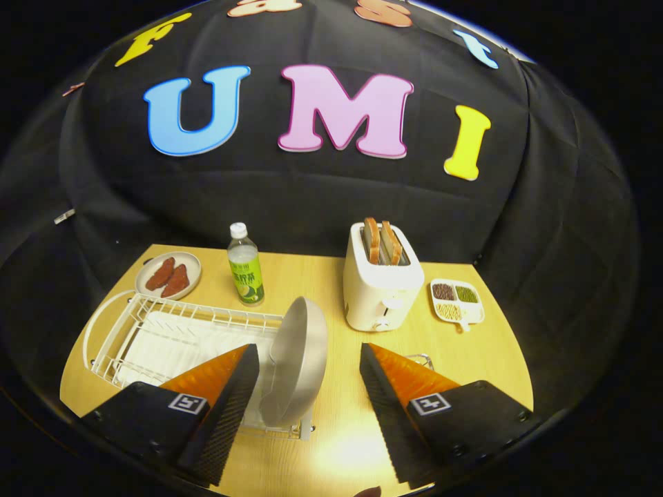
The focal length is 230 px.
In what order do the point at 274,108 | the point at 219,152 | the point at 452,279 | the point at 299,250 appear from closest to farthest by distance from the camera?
the point at 274,108 → the point at 219,152 → the point at 452,279 → the point at 299,250

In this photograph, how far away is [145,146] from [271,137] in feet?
1.257

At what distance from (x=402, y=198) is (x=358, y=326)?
44.0 centimetres

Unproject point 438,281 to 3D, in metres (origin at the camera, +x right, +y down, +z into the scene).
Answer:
(0.294, 0.101, 0.563)

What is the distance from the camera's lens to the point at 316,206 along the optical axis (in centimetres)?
62.0

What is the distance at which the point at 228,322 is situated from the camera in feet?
1.264

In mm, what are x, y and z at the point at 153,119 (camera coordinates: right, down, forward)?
(-469, -416, 362)

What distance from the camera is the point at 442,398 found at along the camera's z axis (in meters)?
0.063

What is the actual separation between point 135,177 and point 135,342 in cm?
54.3

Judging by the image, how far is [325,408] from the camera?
27.2 centimetres

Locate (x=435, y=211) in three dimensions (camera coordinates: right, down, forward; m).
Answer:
(0.344, -0.141, 0.684)

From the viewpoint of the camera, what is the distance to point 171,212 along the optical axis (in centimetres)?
56.5

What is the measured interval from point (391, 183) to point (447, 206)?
234 mm

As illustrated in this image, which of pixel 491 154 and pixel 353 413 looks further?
pixel 491 154

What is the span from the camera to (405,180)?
0.603m

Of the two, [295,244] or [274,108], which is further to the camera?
[295,244]

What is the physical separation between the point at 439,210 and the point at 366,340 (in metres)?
0.532

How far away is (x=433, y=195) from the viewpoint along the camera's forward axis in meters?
0.644

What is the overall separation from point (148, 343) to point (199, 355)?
130 mm

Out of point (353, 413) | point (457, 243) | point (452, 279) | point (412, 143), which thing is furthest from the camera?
point (457, 243)

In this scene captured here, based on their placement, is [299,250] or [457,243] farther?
[457,243]

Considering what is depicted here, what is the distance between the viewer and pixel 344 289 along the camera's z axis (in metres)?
0.505

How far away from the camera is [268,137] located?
1.581 feet
